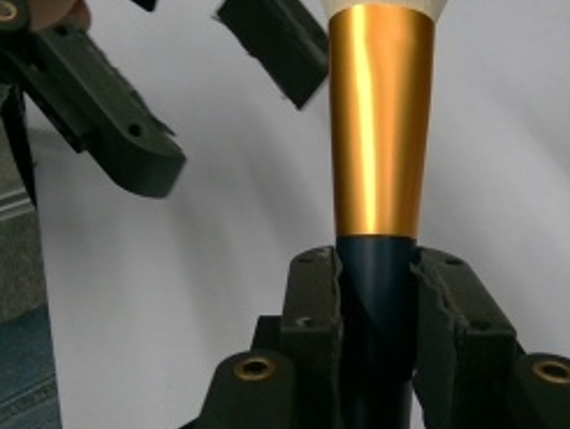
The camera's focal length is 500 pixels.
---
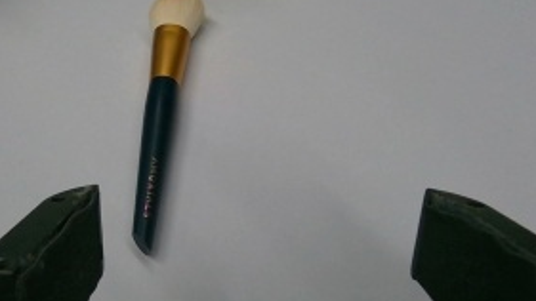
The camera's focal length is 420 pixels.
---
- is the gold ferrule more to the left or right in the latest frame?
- left
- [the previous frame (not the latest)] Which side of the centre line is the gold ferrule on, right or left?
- right
